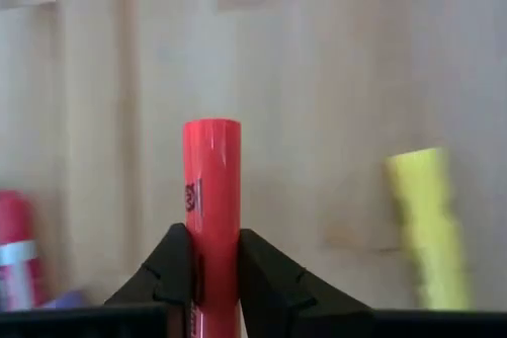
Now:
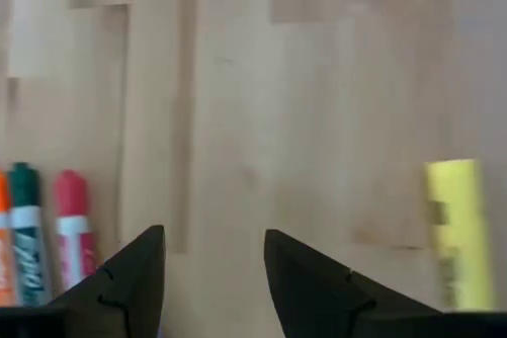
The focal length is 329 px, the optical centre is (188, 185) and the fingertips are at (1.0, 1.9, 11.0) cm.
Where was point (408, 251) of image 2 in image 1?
[380, 255]
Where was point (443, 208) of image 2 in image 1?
[409, 206]
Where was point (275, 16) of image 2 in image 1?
[222, 7]
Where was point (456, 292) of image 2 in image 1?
[424, 296]
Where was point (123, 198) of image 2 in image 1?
[70, 217]
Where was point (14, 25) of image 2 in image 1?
out of view
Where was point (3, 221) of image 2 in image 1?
out of view
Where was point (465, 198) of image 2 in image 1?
[429, 192]
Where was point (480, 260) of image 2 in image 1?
[450, 260]
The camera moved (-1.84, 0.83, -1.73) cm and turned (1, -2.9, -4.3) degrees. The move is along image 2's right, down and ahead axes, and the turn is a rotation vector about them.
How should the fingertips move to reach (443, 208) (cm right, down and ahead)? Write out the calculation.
Same point in image 1: (409, 206)
Lens distortion: small
With the camera's turn undone = (409, 206) rotated by (-1, 2.9, 4.3) degrees = (432, 230)
Disparity in y = 230 − 208 = 22 px
Pixels from centre = 230 − 185 = 45 px
Depth = (focal length × move down − pixels from centre × move ahead) / disparity = (329 × 0.83 − 45 × (-1.73)) / 22 = (273.07 − (-77.85)) / 22 = 350.92 / 22 = 16.0 cm
Right of the camera ≈ 12.6 cm
Down from the camera ≈ 1.2 cm
From the fingertips = (right, down, depth) − fingertips = (12.6, 1.2, 16.0) − (1.0, 1.9, 11.0) = (11.6, -0.7, 5.0) cm
Between the fingers? no
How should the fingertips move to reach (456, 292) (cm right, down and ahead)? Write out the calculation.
Same point in image 1: (424, 296)
Lens distortion: small
With the camera's turn undone = (424, 296) rotated by (-1, 2.9, 4.3) degrees = (442, 326)
Disparity in y = 326 − 292 = 34 px
Pixels from centre = 326 − 185 = 141 px
Depth = (focal length × move down − pixels from centre × move ahead) / disparity = (329 × 0.83 − 141 × (-1.73)) / 34 = (273.07 − (-243.93)) / 34 = 517 / 34 = 15.2 cm
Right of the camera ≈ 12.6 cm
Down from the camera ≈ 5.1 cm
From the fingertips = (right, down, depth) − fingertips = (12.6, 5.1, 15.2) − (1.0, 1.9, 11.0) = (11.6, 3.2, 4.2) cm
Between the fingers? no
